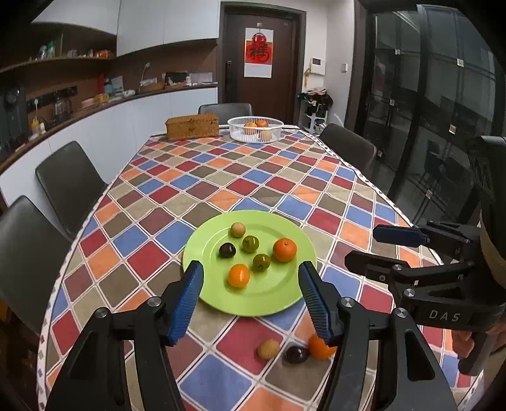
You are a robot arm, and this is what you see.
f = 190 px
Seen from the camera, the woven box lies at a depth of 82 cm.
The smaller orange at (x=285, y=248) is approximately 4 cm in width.
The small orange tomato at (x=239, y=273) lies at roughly 27 cm from the camera.
